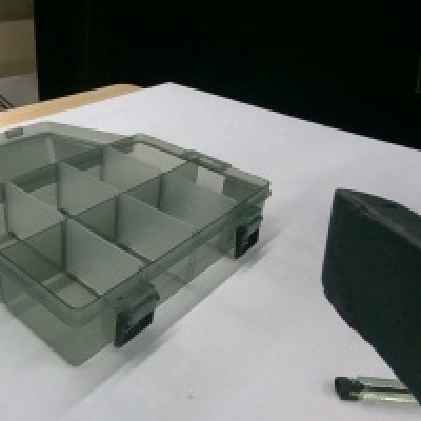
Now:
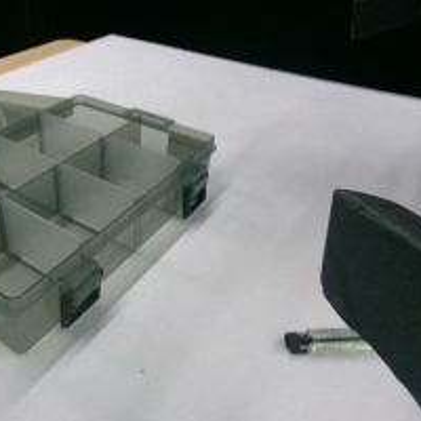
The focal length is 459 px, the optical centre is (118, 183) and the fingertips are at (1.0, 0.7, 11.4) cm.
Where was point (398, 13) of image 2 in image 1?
out of view
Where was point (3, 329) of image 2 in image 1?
[61, 340]
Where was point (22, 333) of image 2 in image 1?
[78, 347]
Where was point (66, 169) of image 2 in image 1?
[127, 199]
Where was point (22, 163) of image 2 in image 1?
[85, 190]
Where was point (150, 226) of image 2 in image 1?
[202, 262]
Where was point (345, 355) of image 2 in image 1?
[396, 407]
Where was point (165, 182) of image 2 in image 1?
[220, 220]
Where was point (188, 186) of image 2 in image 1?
[242, 226]
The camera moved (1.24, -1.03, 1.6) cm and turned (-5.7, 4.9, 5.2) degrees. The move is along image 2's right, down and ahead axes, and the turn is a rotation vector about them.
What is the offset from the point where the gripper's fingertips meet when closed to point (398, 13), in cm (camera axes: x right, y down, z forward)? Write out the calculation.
In image 1: out of view, so can't triangulate
Estimated depth ≈ 25.7 cm
Right of the camera ≈ 15.9 cm
Down from the camera ≈ -9.6 cm
Offset = (right, down, depth) - fingertips = (15.9, -9.6, 25.7) - (1.0, 0.7, 11.4) = (14.9, -10.3, 14.3) cm
If I closed now, would that point be between the fingertips? no
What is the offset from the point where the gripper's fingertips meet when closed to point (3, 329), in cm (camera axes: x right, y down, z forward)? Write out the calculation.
In image 1: (61, 340)
Lens distortion: small
Without the rotation = (61, 340) rotated by (5.7, -4.9, -5.2) degrees = (35, 298)
Disparity in x = 35 - 3 = 32 px
Pixels from centre = 35 - 118 = -83 px
Depth = (focal length * move right - pixels from centre * move ahead) / disparity = (459 * 1.24 - (-83) * 1.6) / 32 = (569.16 - (-132.8)) / 32 = 701.96 / 32 = 21.9 cm
Right of the camera = (x - centre x) * depth / focal length = (3 - 118) * 21.9 / 459 = -5.5 cm
Down from the camera = (y - centre y) * depth / focal length = (329 - 183) * 21.9 / 459 = 7.0 cm
Offset = (right, down, depth) - fingertips = (-5.5, 7.0, 21.9) - (1.0, 0.7, 11.4) = (-6.5, 6.3, 10.5) cm
If I closed now, would that point be between the fingertips? no
